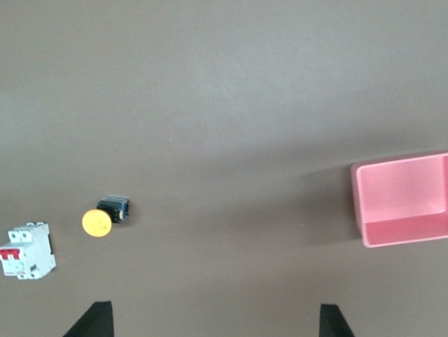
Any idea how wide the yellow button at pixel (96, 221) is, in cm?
4.0

